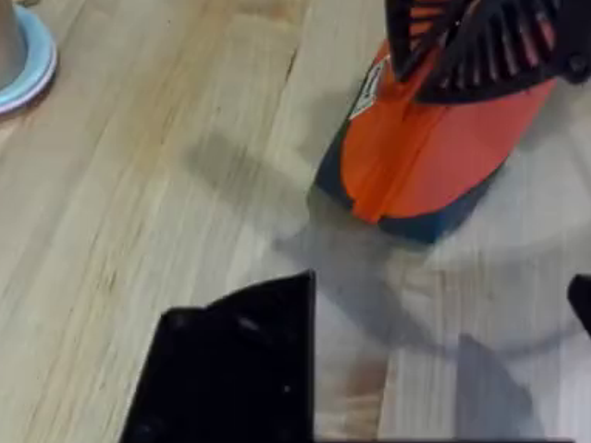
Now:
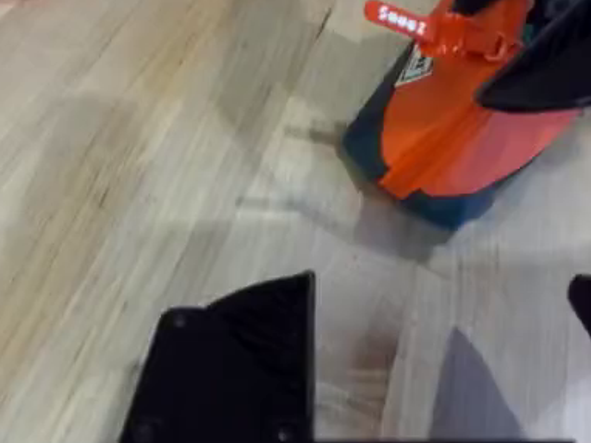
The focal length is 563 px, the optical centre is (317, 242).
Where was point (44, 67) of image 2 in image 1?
[48, 176]
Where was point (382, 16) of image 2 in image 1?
moved
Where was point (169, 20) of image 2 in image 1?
[148, 104]
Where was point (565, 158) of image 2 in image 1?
[549, 145]
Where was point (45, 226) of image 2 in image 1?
[68, 319]
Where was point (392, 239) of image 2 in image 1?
[374, 267]
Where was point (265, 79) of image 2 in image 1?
[240, 138]
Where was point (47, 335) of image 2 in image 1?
[82, 411]
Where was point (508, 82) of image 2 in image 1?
moved
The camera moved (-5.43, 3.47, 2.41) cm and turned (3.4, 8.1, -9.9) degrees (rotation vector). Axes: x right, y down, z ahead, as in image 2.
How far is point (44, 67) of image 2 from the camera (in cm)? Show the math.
Same point in image 1: (48, 176)
Lens distortion: small
With the camera's turn undone = (48, 176) rotated by (-3.4, -8.1, 9.9) degrees = (-40, 150)
Shift in x = -40 − 44 = -84 px
Pixels from centre = -40 − 317 = -357 px
Depth = (focal length × move right − pixels from centre × move ahead) ÷ shift = (563 × (-5.43) − (-357) × 2.41) ÷ (-84) = (-3057.09 − (-860.37)) ÷ (-84) = -2196.72 ÷ (-84) = 26.2 cm
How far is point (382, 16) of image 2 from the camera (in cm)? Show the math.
Same point in image 1: it moved, so can't triangulate
Depth by eye ≈ 21.7 cm
